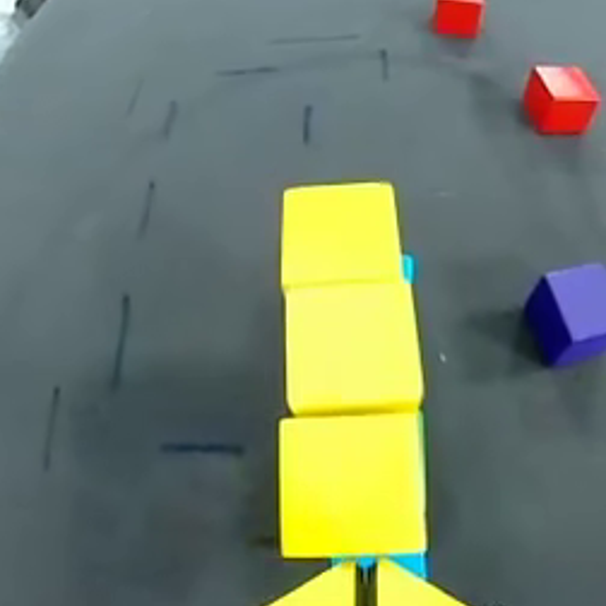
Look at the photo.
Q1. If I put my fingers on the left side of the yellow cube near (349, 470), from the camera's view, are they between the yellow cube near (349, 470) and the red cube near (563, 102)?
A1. no

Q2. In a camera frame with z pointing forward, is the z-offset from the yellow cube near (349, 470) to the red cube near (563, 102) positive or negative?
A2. positive

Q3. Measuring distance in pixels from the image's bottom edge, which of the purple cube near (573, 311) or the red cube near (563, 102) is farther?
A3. the red cube

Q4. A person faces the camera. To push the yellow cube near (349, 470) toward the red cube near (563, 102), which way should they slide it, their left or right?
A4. left

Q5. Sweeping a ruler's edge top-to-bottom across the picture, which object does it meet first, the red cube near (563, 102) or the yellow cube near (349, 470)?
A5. the red cube

